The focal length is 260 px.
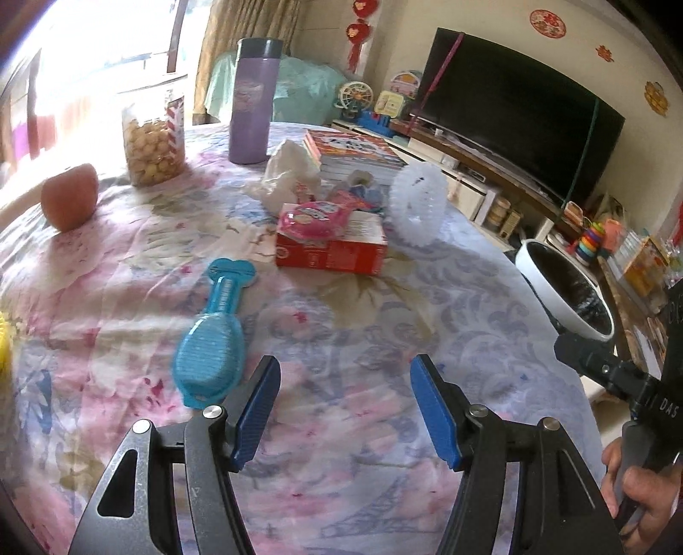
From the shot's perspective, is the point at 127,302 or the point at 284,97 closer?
the point at 127,302

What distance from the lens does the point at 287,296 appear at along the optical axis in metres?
0.184

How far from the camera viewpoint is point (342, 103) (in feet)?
4.609

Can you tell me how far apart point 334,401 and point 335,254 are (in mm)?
105

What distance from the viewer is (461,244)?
0.286 m

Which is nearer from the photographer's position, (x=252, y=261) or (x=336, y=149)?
(x=252, y=261)

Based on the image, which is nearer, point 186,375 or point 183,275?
point 186,375

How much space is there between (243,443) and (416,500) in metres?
0.105

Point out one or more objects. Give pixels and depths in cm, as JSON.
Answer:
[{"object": "pink packet", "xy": [312, 220], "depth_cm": 17.9}, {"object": "books", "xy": [357, 152], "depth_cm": 36.5}]

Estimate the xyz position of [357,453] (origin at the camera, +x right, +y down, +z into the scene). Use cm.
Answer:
(0.8, 8.4, 12.4)

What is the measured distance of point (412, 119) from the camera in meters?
1.279

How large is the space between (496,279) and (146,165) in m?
0.445

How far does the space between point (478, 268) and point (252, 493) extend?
0.915ft

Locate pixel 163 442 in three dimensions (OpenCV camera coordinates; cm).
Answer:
(-5.7, 4.7, 6.0)

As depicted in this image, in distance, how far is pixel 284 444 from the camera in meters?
0.121

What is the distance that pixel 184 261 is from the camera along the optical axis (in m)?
0.182

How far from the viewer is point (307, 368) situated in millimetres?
153

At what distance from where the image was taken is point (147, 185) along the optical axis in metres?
0.259
